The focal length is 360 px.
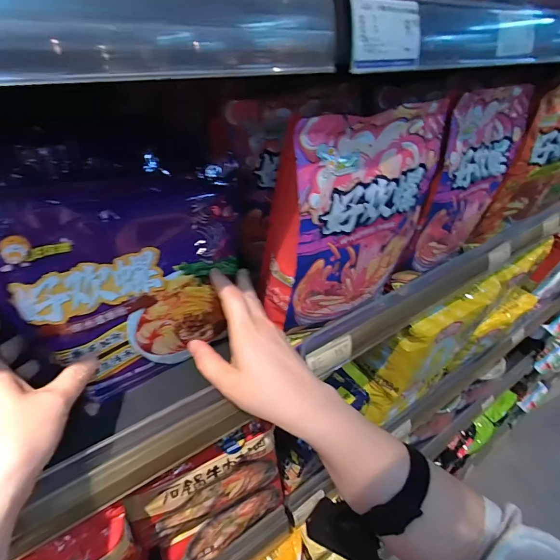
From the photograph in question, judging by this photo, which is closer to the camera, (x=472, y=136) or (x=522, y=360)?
(x=472, y=136)

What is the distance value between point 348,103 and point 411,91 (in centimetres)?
9.3

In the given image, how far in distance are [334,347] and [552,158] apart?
1.349 feet

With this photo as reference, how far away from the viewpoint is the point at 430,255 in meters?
0.480

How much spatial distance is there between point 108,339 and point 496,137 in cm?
49.9

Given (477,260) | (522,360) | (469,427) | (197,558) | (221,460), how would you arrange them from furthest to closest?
1. (522,360)
2. (469,427)
3. (477,260)
4. (197,558)
5. (221,460)

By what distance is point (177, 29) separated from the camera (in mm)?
169

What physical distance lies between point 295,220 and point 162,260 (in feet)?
0.418

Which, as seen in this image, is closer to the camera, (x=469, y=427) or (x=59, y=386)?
(x=59, y=386)

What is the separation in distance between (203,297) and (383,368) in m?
0.376

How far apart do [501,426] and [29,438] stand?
1984 mm

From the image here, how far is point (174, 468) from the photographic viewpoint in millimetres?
373

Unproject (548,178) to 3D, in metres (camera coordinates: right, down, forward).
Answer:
(0.410, -0.155, 0.554)

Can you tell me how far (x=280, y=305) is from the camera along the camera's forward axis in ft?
1.252

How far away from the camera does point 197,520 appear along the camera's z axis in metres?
0.432

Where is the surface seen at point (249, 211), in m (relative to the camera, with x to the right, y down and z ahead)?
(-0.035, -0.080, 0.422)

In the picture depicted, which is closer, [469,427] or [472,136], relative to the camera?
[472,136]

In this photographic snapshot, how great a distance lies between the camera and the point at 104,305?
312 millimetres

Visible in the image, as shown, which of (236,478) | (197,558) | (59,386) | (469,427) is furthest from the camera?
(469,427)

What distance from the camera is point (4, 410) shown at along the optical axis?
0.233 meters

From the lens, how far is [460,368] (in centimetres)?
91.2

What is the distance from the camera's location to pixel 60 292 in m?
0.287

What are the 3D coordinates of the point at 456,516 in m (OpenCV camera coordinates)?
(0.148, 0.199, 0.305)
